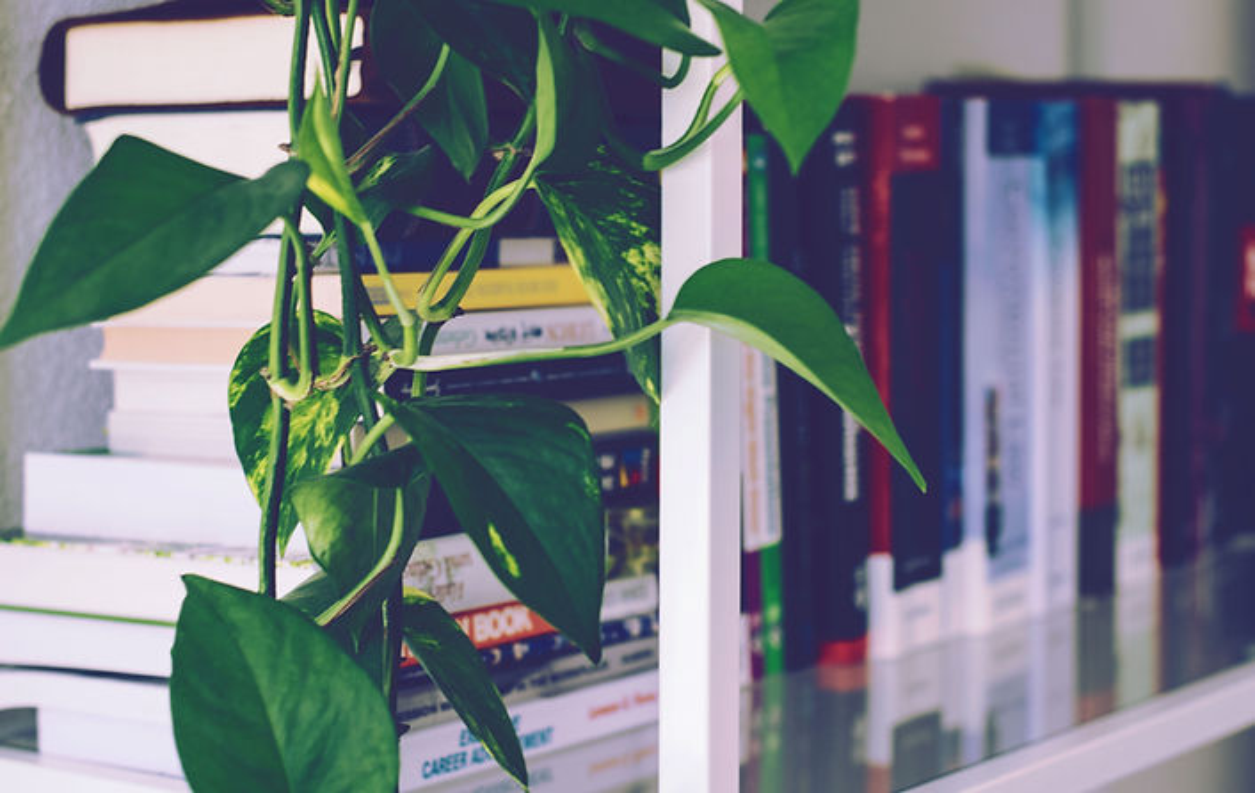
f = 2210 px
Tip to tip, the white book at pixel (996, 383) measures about 24.3 cm.
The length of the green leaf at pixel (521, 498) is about 8.2 cm.
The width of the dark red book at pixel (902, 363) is 2.8 cm.
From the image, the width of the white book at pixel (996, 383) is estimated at 3.0 cm.
